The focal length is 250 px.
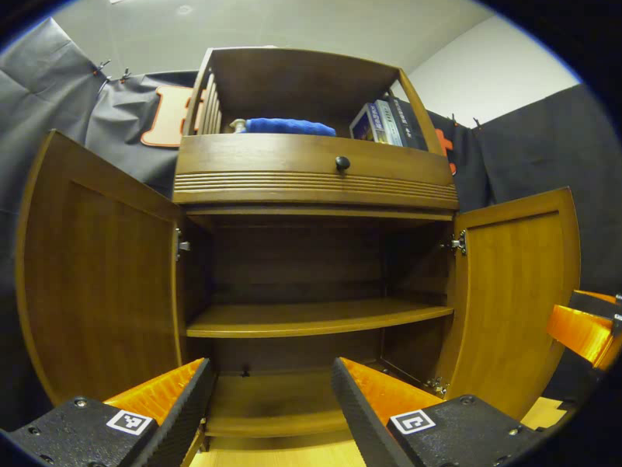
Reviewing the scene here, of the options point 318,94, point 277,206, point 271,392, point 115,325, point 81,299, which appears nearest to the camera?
point 81,299

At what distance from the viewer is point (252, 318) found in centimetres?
45.0

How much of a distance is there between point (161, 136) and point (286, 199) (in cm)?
60.9

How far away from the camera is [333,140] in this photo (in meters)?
0.424

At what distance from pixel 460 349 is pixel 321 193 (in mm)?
453

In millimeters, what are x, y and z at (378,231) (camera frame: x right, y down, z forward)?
(209, -10, 747)

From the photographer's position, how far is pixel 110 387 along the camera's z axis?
12.4cm

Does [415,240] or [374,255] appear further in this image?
[374,255]

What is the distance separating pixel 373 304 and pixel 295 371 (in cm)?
39.0

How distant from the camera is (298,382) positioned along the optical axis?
62.7cm

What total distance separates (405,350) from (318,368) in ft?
0.991

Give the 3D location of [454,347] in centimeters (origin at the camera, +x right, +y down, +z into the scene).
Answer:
(32.4, 26.4, 41.9)

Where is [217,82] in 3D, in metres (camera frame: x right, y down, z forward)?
(-0.256, -0.532, 0.589)

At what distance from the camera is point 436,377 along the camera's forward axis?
0.456 metres

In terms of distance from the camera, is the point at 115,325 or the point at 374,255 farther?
the point at 374,255

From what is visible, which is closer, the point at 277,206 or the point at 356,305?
the point at 277,206

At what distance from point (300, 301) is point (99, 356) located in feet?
2.053

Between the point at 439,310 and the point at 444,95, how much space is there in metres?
1.363

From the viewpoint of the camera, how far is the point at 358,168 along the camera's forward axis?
16.50 inches

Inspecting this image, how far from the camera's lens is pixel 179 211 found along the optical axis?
1.124 feet

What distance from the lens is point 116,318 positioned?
0.167 m

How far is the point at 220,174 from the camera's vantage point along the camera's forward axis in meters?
0.361

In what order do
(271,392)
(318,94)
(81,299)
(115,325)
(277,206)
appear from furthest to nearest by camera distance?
(318,94)
(271,392)
(277,206)
(115,325)
(81,299)
